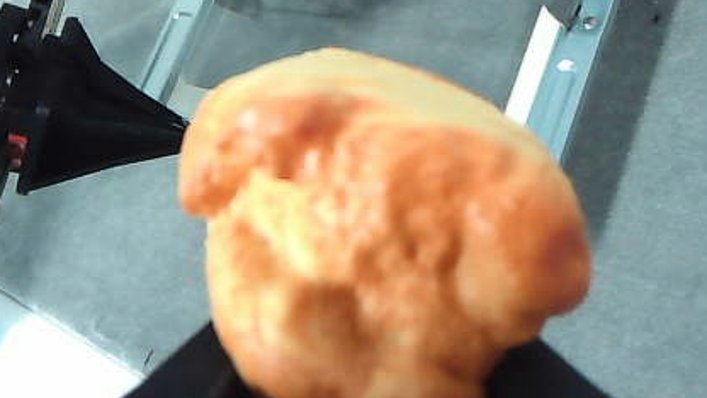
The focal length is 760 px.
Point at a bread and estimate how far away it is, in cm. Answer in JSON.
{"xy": [379, 259], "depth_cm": 7.9}
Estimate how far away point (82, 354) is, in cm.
48.2
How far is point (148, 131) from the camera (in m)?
0.378
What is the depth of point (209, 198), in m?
0.087
